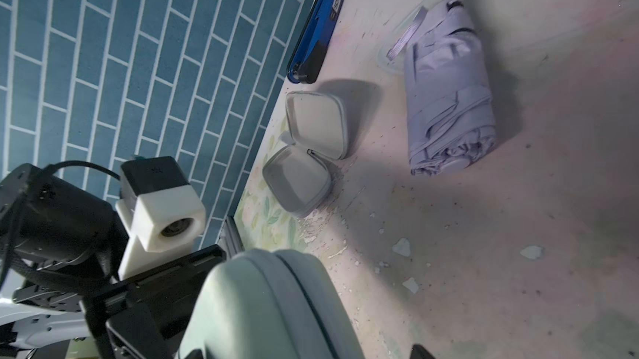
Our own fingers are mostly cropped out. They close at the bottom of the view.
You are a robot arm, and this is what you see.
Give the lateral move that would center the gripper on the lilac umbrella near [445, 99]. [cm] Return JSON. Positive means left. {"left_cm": -11.7}
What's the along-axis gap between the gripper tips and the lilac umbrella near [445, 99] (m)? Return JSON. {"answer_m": 0.161}
